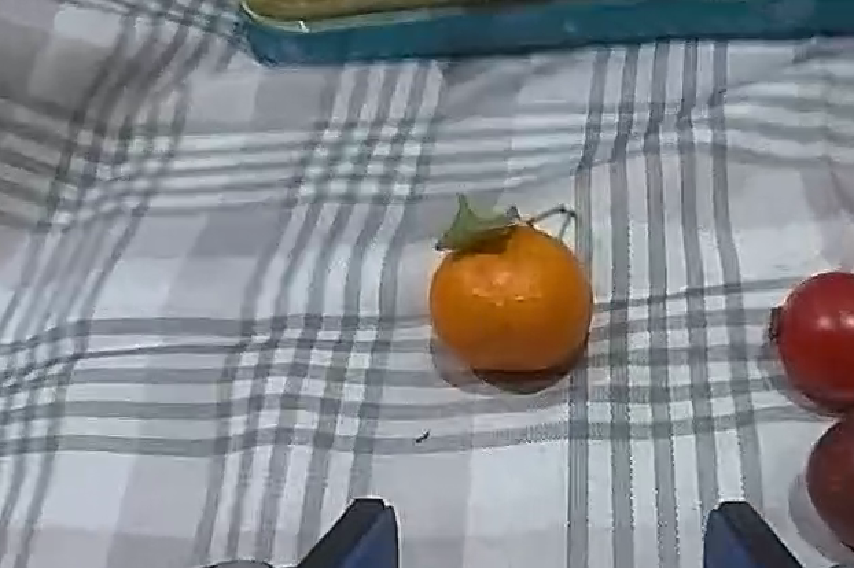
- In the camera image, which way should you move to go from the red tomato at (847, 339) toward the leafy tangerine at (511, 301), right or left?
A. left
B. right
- A. left
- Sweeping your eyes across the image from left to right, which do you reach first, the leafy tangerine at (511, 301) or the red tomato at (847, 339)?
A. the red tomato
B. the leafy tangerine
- B. the leafy tangerine
